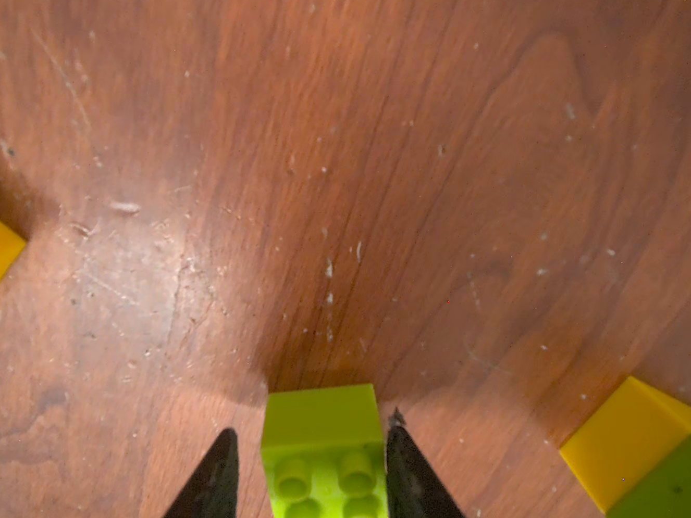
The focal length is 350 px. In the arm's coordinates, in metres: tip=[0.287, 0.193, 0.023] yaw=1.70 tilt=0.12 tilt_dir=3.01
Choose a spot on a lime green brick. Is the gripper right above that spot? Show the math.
Lime green brick: at (325, 463)
Where the gripper would land: (325, 453)
Gap right in the picture ≈ 0.000 m
Gap up in the picture ≈ 0.004 m
Picture right, in the arm's axes = (cos(yaw), sin(yaw)) = (cos(1.70), sin(1.70)) = (-0.129, 0.992)
Picture up, in the arm's axes = (-sin(yaw), cos(yaw)) = (-0.992, -0.129)
Move = gap right × picture right + gap up × picture up = 0.000 × (-0.129, 0.992) + 0.004 × (-0.992, -0.129) = (-0.004, -0.001) m
Goal = tip + move = (0.287, 0.193) + (-0.004, -0.001) = (0.283, 0.192) m
Length of the move = √((-0.004)² + (-0.001)²) = 0.004 m
Lined up (within 0.02 m)? 0.004 < 0.02, so yes
